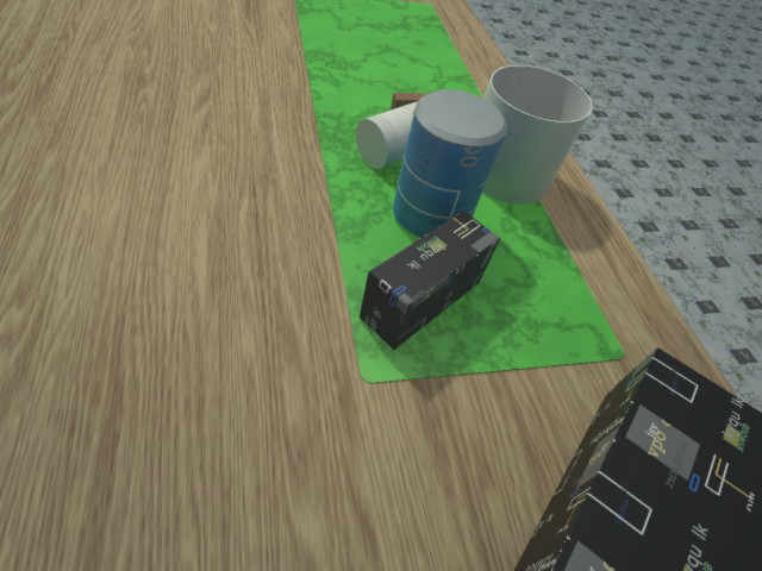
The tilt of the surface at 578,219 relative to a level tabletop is 0°.
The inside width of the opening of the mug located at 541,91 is 9.4 centimetres.
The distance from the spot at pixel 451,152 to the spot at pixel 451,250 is 7.4 centimetres.
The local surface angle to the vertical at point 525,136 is 0°.
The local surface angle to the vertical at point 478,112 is 90°.
